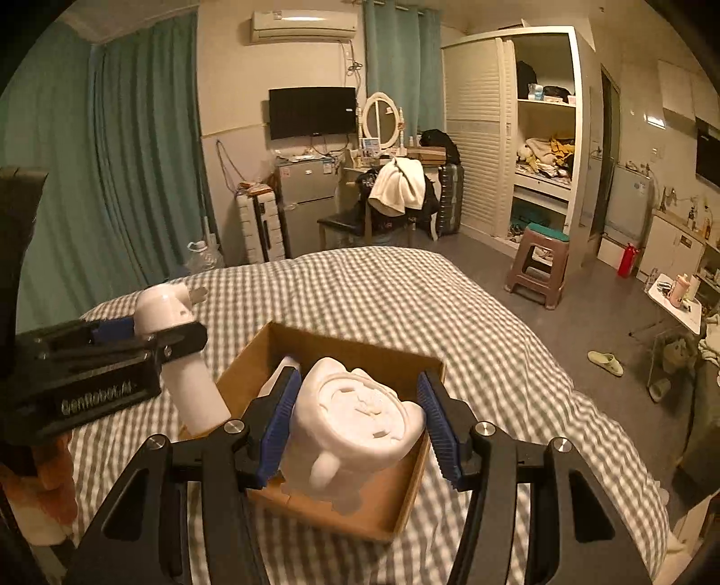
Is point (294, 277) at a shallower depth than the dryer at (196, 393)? No
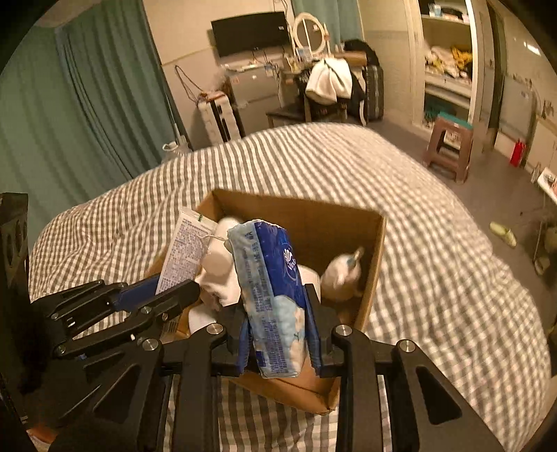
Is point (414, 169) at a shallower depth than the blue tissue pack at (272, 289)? No
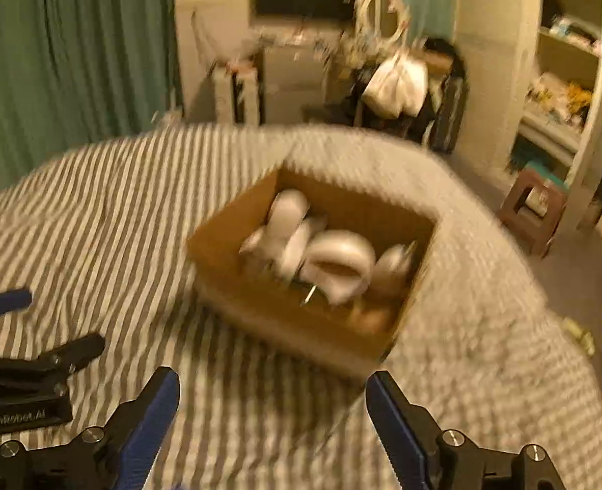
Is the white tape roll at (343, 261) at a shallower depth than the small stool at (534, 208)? Yes
